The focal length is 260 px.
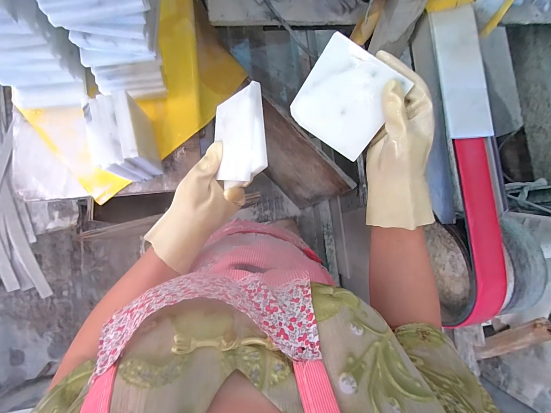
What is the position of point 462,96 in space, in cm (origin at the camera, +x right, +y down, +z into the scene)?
(39.4, -23.3, 55.4)

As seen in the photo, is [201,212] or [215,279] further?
[201,212]

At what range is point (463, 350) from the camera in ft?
3.304

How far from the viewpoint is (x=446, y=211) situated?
21.64 inches

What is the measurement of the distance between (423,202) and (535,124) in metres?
1.070

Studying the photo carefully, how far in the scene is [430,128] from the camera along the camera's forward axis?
0.275 metres

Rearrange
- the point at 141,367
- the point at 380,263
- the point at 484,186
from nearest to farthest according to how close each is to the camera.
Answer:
the point at 141,367, the point at 380,263, the point at 484,186

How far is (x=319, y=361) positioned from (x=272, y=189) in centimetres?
110.2

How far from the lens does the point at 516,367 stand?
112.3 cm

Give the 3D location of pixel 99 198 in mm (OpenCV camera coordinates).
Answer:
(-298, -13, 444)

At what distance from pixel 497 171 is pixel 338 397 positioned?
623 mm

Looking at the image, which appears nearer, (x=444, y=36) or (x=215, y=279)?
(x=215, y=279)

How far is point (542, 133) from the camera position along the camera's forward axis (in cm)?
92.4

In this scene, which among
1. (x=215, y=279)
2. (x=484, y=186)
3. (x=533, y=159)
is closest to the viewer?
(x=215, y=279)

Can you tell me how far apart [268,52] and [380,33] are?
0.890 m

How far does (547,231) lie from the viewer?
2.534 ft

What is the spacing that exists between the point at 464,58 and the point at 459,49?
22 mm

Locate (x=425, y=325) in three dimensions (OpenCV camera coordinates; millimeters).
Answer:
(166, 132, 291)

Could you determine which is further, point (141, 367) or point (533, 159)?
point (533, 159)

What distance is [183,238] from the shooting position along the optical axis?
0.325 m

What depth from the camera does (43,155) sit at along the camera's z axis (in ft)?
1.454

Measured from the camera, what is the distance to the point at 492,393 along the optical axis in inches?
45.67
